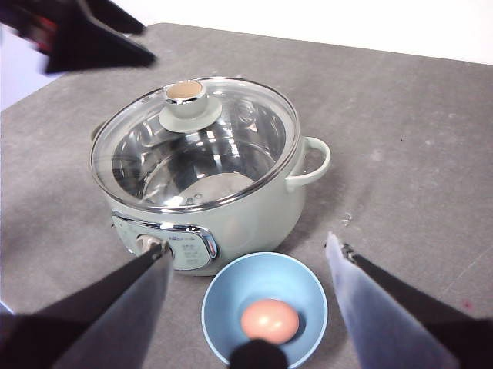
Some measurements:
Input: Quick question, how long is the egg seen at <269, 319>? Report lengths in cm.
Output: 5.8
